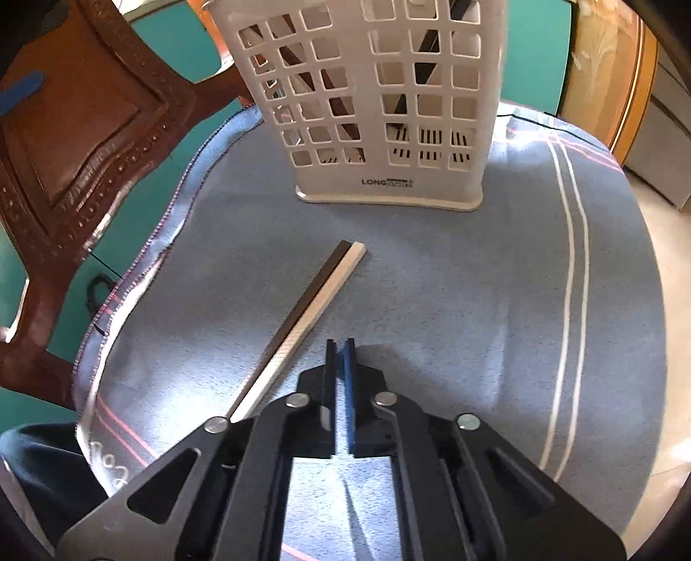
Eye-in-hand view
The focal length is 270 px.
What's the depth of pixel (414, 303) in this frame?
143 mm.

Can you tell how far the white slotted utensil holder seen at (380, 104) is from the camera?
124 mm.

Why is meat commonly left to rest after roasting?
Resting allows the juices to settle, so that less liquid is lost when the meat is carved.

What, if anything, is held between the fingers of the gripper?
Nothing

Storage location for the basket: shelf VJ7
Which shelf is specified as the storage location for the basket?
VJ7

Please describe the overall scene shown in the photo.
A black gripper extends over a surface covered with a blue-grey cloth, where a dark stick and a pale stick lie side by side. A white plastic basket with square openings stands beyond them and has some long items inside. A carved brown chair is on the left, with teal panels behind it.

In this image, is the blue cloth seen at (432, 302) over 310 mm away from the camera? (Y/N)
N.

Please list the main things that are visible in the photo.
Basket, two thin sticks, cloth-covered surface, carved chair, gripper

